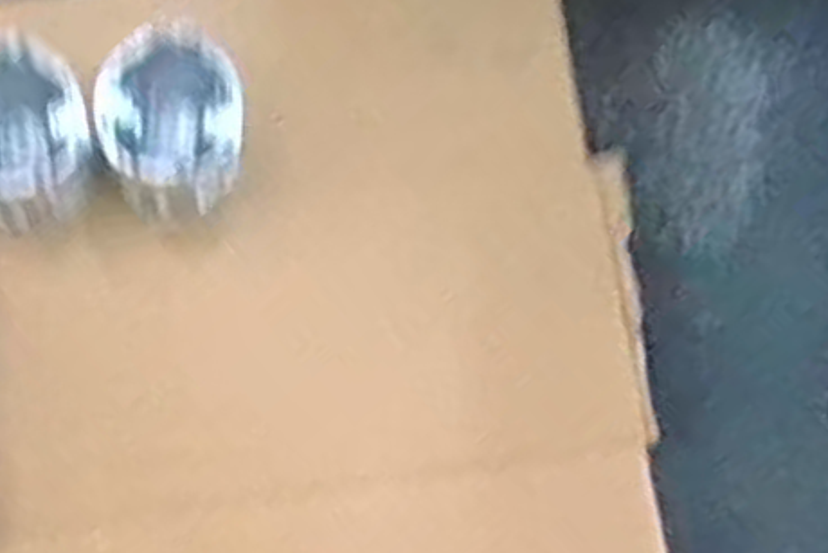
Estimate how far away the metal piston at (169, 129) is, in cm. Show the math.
Edge pixels: (168, 18), (168, 217)
Real size ≈ 12.7 cm
Size in pixels = 217 - 18 = 199 px
Focal length ≈ 1250 px
Distance from the camera = focal length · real size / size in pixels = 1250 · 12.7 / 199 = 79.8 cm
